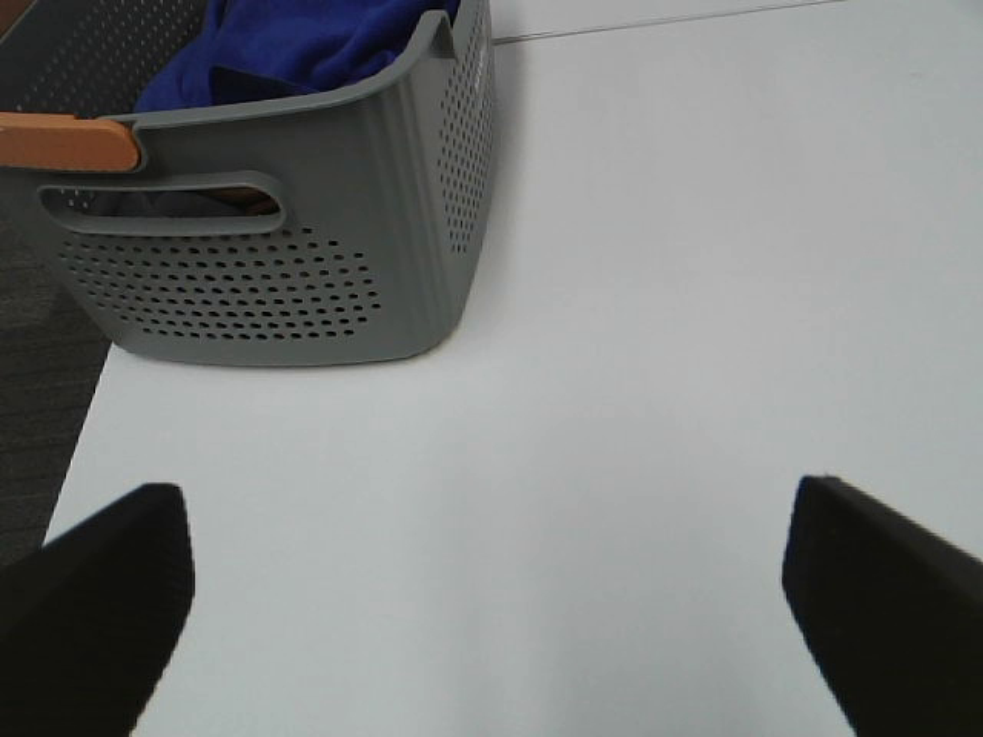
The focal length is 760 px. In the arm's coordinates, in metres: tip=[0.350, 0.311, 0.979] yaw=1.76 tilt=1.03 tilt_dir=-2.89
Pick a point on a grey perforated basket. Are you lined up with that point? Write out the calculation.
Grey perforated basket: pixel (306, 278)
Spot straight below the gripper: below the picture
Error right in the picture ≈ -0.110 m
Error up in the picture ≈ 0.219 m
Picture right, in the arm's axes = (cos(yaw), sin(yaw)) = (cos(1.76), sin(1.76)) = (-0.188, 0.982)
Picture up, in the arm's axes = (-sin(yaw), cos(yaw)) = (-0.982, -0.188)
Move = error right × picture right + error up × picture up = -0.110 × (-0.188, 0.982) + 0.219 × (-0.982, -0.188) = (-0.194, -0.149) m
New position = tip + move = (0.350, 0.311) + (-0.194, -0.149) = (0.156, 0.162) m
Distance to move = √((-0.194)² + (-0.149)²) = 0.245 m
Lined up (within 0.02 m)? 0.245 ≥ 0.02, so no
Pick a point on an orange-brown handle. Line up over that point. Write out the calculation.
Orange-brown handle: pixel (69, 142)
Spot straight below the gripper: below the picture
Error right in the picture ≈ -0.182 m
Error up in the picture ≈ 0.214 m
Picture right, in the arm's axes = (cos(yaw), sin(yaw)) = (cos(1.76), sin(1.76)) = (-0.188, 0.982)
Picture up, in the arm's axes = (-sin(yaw), cos(yaw)) = (-0.982, -0.188)
Move = error right × picture right + error up × picture up = -0.182 × (-0.188, 0.982) + 0.214 × (-0.982, -0.188) = (-0.176, -0.219) m
New position = tip + move = (0.350, 0.311) + (-0.176, -0.219) = (0.174, 0.092) m
Distance to move = √((-0.176)² + (-0.219)²) = 0.281 m
Already lined up (within 0.02 m)? 0.281 ≥ 0.02, so no
